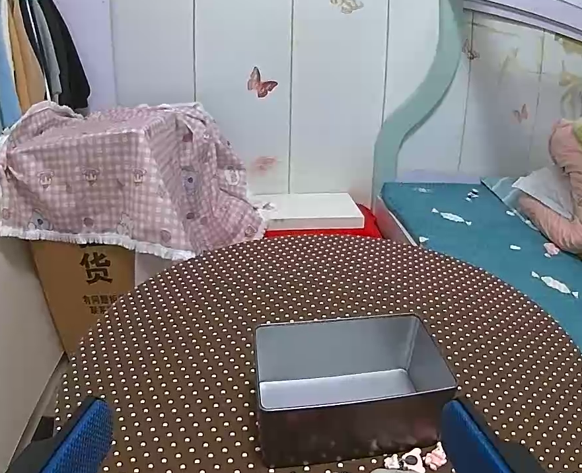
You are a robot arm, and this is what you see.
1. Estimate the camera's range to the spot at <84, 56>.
Approximately 139.9 centimetres.
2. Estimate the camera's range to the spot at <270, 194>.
Approximately 181.3 centimetres.
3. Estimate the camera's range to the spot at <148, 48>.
Approximately 149.1 centimetres.
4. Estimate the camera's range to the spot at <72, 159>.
Approximately 96.9 centimetres.
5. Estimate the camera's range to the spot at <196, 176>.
Approximately 138.3 centimetres.
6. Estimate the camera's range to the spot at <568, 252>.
Approximately 123.1 centimetres.
